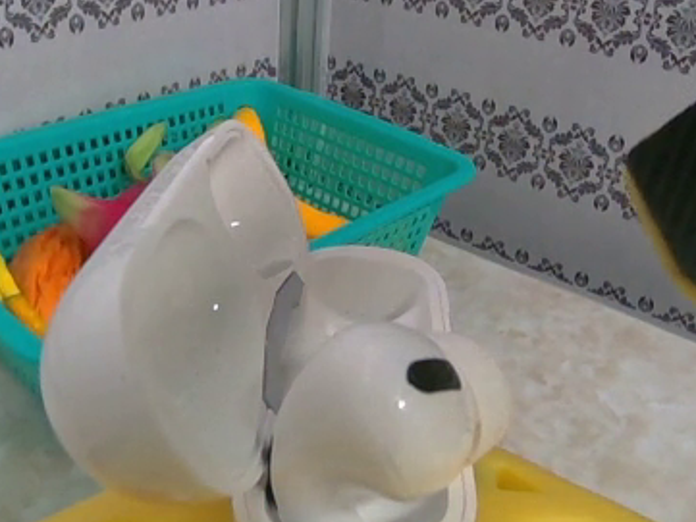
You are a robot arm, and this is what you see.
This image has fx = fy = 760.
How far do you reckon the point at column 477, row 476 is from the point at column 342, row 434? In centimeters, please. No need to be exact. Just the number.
2
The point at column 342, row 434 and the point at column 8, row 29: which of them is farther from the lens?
point at column 8, row 29
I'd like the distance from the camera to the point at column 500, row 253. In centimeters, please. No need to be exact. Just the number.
74
